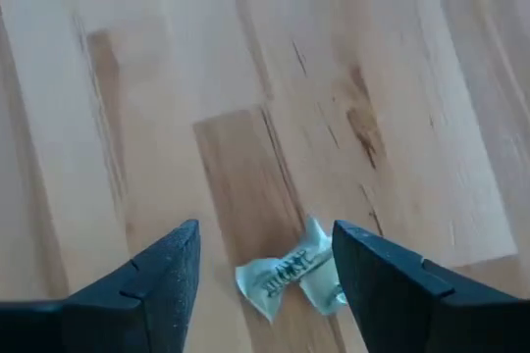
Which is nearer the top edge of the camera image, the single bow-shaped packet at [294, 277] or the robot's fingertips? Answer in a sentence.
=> The robot's fingertips are nearer the top of the camera image than the single bow-shaped packet at [294, 277].
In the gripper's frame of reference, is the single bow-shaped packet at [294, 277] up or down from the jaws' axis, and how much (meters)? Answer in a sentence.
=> The up/down move of the end effector in its own frame that lines it up with the single bow-shaped packet at [294, 277] is 0.044 m down.
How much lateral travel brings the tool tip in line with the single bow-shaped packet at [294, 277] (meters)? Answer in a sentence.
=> To be in line with the single bow-shaped packet at [294, 277], the fingertips should slide 0.015 m to the right.
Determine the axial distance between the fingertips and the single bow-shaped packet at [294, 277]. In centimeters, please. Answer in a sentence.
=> Along where the gripper points, the separation between its tips and the single bow-shaped packet at [294, 277] is 3.1 cm.
